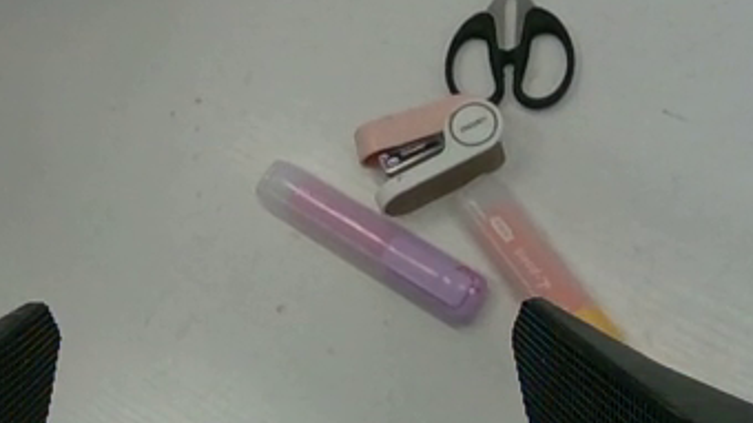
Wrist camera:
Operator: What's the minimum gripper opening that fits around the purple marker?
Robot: 2.6 centimetres
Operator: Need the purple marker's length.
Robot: 12.0 centimetres
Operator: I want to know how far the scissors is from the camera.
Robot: 41.5 centimetres
